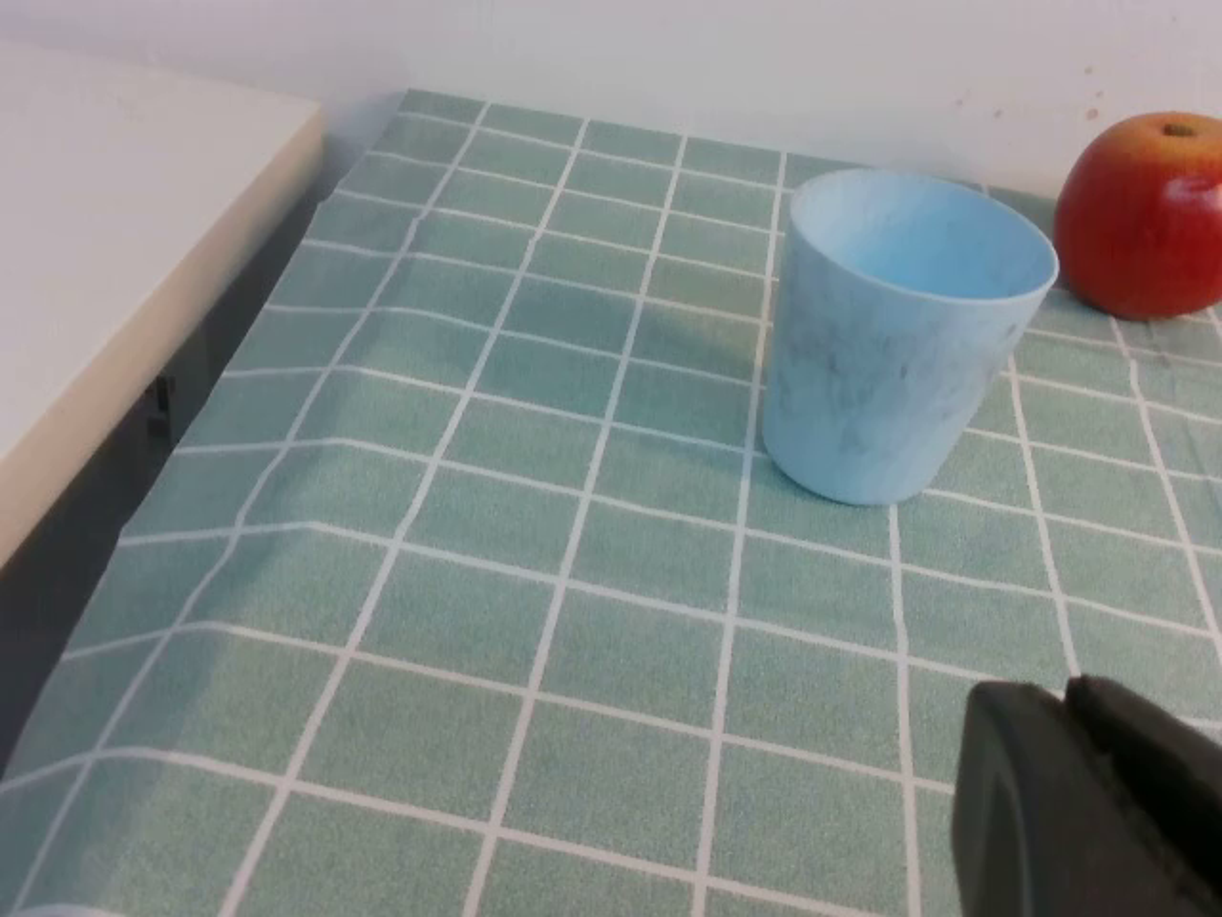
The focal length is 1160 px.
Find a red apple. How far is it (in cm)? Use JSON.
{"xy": [1138, 209], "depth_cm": 48.7}
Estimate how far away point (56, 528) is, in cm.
40.9
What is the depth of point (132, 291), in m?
0.440
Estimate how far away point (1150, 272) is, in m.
0.495
